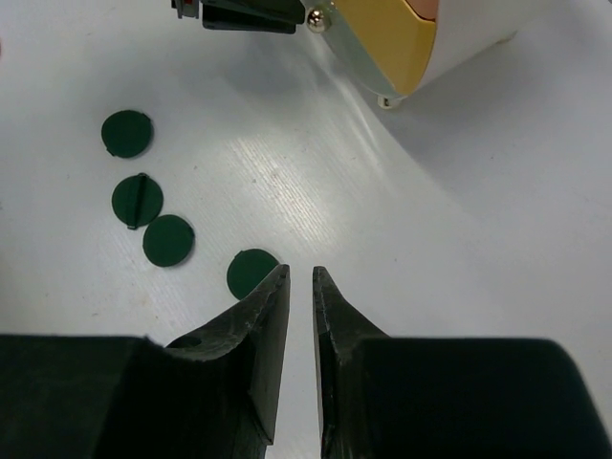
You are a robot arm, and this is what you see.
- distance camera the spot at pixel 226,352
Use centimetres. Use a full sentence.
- The distance between the camera and the spot at pixel 226,352 comes out to 6.7 cm.
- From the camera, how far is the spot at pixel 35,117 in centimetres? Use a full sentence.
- In this image, the depth of the spot at pixel 35,117 is roughly 40.9 cm.
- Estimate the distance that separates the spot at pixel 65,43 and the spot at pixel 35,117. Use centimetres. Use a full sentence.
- distance from the spot at pixel 65,43 to the spot at pixel 35,117 is roughly 9.0 cm
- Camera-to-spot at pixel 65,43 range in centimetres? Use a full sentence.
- The spot at pixel 65,43 lies at roughly 41.7 cm from the camera.
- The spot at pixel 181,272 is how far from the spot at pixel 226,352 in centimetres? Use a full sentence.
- Measured point to point, the spot at pixel 226,352 and the spot at pixel 181,272 are 32.6 cm apart.
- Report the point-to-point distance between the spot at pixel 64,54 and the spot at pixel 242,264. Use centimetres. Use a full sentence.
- In the real scene, the spot at pixel 64,54 and the spot at pixel 242,264 are separated by 31.6 cm, point to point.
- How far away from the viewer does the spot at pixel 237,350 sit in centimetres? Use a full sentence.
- The camera sees the spot at pixel 237,350 at a depth of 6.9 cm.
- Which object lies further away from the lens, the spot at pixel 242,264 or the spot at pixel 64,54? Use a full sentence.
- Given the spot at pixel 242,264 and the spot at pixel 64,54, the farther one from the lens is the spot at pixel 64,54.
